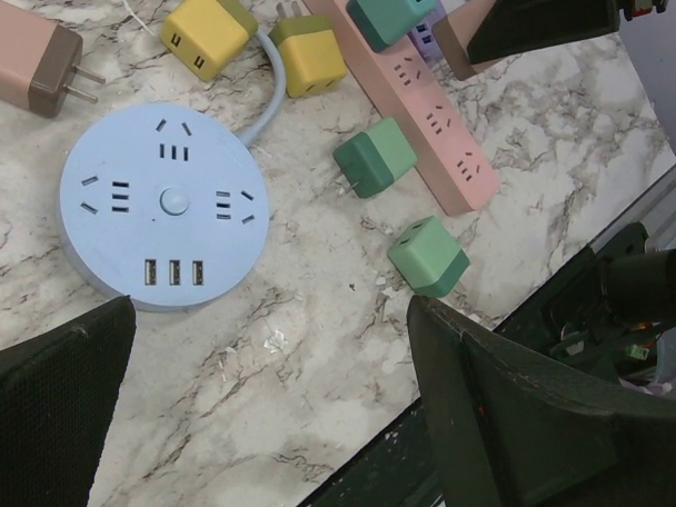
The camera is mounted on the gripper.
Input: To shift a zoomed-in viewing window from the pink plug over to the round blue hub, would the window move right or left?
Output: Right
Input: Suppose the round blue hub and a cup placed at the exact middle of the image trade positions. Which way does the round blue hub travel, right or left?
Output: Right
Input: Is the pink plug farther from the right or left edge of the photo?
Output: Right
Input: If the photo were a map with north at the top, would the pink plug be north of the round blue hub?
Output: Yes
